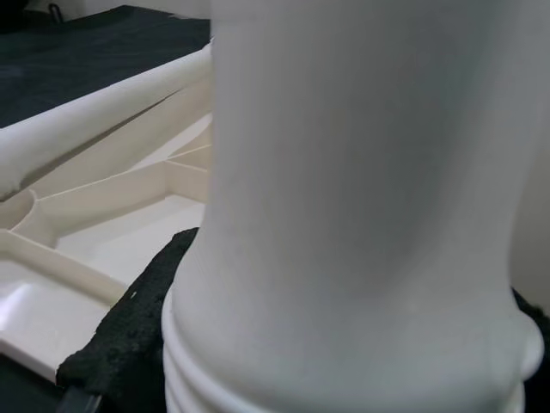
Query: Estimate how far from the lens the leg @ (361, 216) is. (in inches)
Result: 2.2 inches, roughly.
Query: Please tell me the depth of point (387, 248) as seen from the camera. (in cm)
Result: Roughly 6.1 centimeters.
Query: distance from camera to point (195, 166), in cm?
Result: About 27.5 centimeters.
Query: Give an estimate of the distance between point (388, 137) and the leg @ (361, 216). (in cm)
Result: It comes to 1.3 centimeters.
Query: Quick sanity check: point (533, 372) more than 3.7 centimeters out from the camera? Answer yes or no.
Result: yes
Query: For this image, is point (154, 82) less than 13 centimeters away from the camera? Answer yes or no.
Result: no
